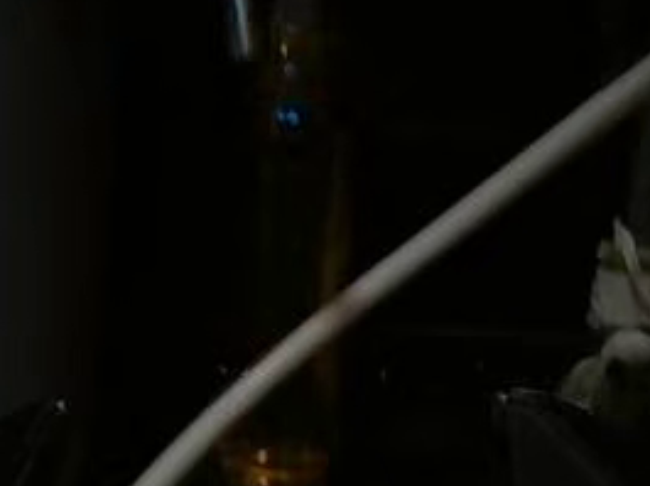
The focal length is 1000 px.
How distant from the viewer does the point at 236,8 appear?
0.254 metres

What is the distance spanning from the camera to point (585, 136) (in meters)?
0.330

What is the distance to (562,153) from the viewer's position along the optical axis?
335 mm

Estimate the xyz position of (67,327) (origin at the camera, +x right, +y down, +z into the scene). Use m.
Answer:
(-0.098, 0.032, 0.366)

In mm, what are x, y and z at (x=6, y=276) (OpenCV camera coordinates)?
(-114, 11, 343)

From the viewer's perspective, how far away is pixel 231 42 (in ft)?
0.833

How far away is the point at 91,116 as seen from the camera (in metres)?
0.355

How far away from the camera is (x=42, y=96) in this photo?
0.334 meters

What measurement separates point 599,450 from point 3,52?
0.911 feet

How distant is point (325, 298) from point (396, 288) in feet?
0.187

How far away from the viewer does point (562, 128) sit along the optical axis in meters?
0.333

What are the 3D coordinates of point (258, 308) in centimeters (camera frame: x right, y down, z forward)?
(-2.8, 2.7, 41.7)

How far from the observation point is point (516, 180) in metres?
0.343

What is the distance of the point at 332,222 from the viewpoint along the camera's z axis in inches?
15.97
